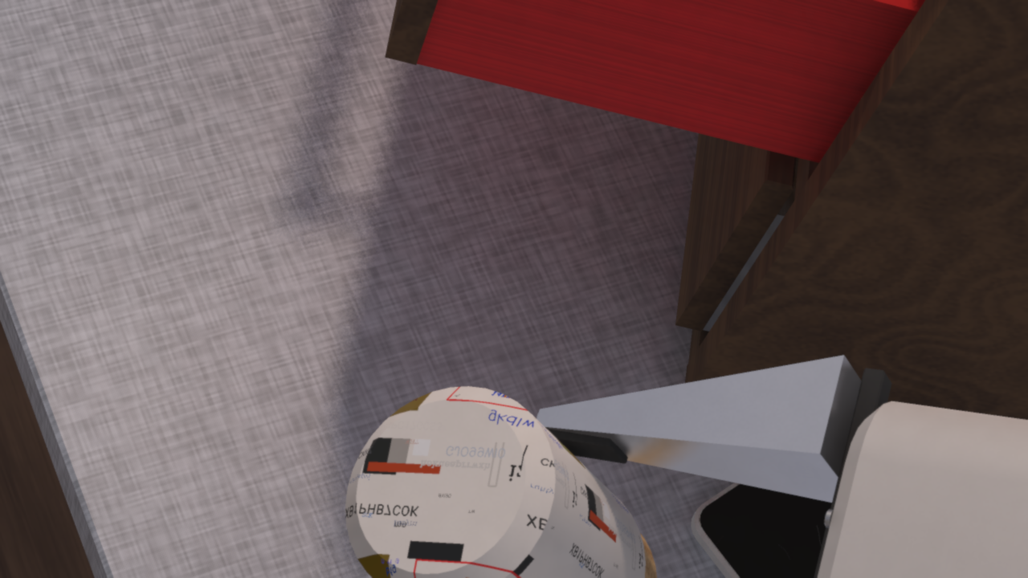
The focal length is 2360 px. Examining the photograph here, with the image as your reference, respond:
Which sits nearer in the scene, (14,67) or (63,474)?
(63,474)

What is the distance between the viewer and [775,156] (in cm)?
92.1

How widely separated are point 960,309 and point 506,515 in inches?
14.54

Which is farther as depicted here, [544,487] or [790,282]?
[790,282]

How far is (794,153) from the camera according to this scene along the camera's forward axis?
0.90 m

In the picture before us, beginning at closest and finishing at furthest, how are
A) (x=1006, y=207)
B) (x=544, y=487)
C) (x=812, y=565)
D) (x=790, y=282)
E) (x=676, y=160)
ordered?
(x=544, y=487), (x=1006, y=207), (x=790, y=282), (x=812, y=565), (x=676, y=160)

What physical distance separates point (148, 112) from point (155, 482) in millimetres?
175

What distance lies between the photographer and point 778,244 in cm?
91.8

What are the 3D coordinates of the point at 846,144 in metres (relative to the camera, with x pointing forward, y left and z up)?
(0.851, -0.120, 0.052)

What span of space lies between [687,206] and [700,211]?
0.161 feet

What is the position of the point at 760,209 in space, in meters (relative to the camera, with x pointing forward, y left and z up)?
(0.932, -0.098, 0.032)

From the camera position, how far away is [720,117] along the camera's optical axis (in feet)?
2.90

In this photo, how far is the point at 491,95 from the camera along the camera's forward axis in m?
1.08

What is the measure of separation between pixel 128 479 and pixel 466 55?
228mm

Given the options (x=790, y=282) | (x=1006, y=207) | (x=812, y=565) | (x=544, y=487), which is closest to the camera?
(x=544, y=487)

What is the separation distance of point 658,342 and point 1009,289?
0.594 feet

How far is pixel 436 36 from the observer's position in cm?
86.6

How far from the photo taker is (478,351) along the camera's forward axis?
101.6 centimetres

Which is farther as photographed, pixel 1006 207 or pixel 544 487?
pixel 1006 207

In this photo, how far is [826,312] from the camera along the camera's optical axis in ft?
3.11

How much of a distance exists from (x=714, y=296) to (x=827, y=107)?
148 millimetres

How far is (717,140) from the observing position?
3.364 ft

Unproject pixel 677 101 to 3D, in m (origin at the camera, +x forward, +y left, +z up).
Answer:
(0.880, -0.061, 0.070)
